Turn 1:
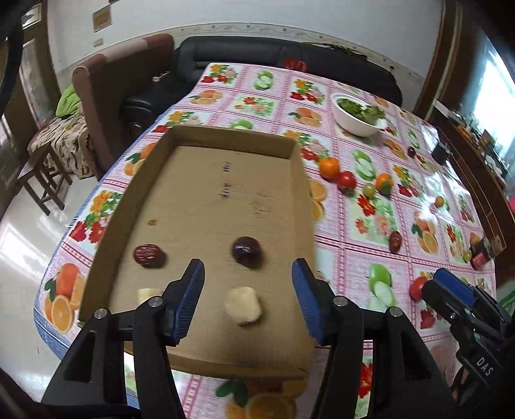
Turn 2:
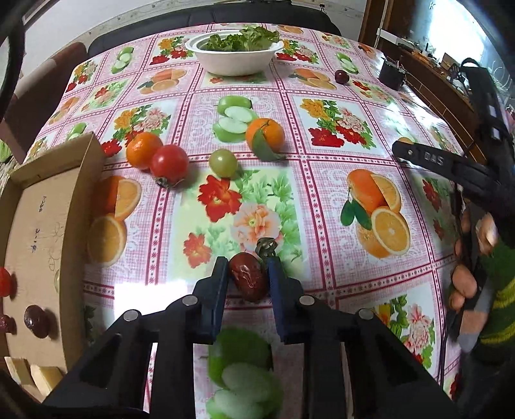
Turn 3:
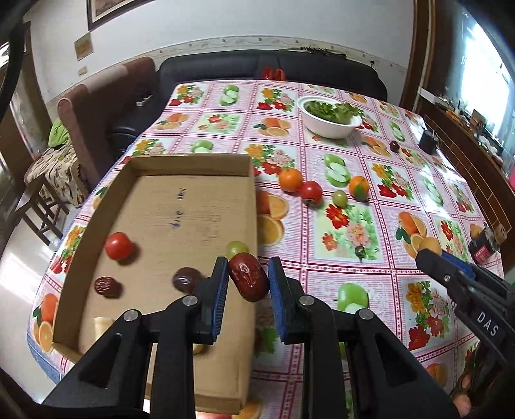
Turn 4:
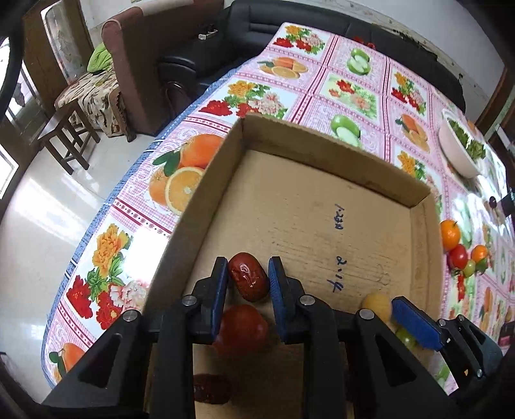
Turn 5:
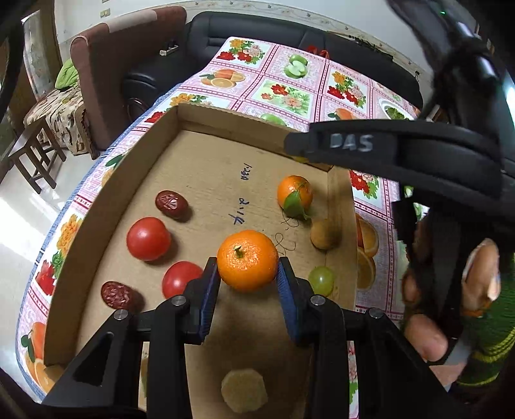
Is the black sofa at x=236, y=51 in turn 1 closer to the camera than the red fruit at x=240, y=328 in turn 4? no
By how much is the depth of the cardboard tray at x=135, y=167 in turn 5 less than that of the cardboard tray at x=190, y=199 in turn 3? 10 cm
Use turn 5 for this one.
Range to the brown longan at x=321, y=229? 16 cm
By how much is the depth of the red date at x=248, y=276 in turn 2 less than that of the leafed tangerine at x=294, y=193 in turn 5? 5 cm
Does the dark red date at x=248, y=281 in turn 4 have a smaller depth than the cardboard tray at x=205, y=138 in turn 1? yes
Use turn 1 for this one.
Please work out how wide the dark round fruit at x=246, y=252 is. 3 cm
